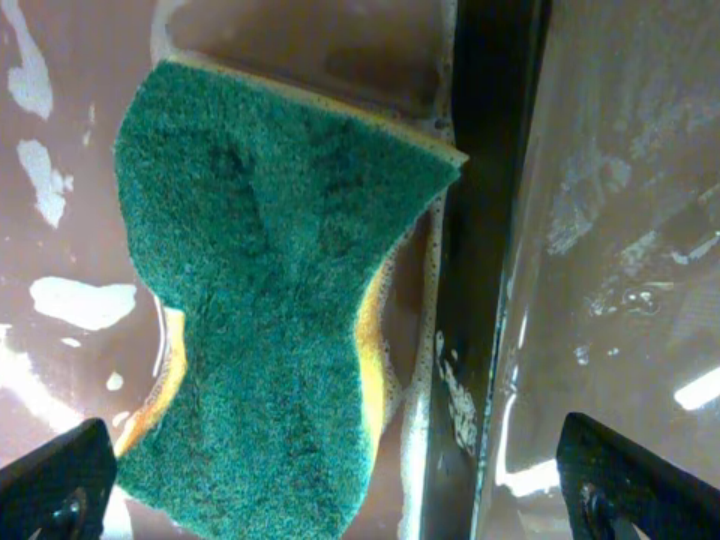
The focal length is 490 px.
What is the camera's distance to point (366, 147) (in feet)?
0.31

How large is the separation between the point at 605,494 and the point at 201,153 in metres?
0.09

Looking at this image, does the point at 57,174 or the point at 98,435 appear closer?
the point at 98,435

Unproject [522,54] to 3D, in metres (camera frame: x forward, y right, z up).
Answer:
(0.107, 0.035, 0.047)

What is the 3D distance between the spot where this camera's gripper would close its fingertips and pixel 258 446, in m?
0.03

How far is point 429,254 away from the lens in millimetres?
127

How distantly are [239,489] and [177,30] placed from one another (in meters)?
0.11

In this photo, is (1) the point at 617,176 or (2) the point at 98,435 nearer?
(2) the point at 98,435

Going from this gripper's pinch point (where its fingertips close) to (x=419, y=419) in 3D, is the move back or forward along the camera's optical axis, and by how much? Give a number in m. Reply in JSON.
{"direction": "forward", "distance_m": 0.049}

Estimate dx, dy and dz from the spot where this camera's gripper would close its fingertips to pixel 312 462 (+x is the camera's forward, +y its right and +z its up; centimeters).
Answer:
(2.0, -0.6, -1.2)

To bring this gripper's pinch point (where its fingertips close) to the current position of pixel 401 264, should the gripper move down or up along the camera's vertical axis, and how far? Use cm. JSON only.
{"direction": "up", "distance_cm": 3.5}

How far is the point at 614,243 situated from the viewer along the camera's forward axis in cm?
13.5

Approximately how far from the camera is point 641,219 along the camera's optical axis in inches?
5.24

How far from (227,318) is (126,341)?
5.6 centimetres

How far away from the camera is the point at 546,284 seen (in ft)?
0.45

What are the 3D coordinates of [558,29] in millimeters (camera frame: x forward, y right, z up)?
(115, 46, 56)

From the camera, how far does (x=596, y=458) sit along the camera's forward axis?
0.269 feet

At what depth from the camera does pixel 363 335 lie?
0.356ft

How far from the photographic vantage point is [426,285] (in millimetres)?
130

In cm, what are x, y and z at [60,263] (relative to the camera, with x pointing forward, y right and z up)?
(13.4, -8.5, 0.2)

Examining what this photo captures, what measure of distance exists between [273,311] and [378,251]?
2.6cm

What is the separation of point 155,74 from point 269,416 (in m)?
0.08

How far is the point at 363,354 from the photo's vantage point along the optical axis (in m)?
0.11

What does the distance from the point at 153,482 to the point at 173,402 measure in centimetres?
2.3

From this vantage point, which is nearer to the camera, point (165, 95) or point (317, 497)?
point (165, 95)
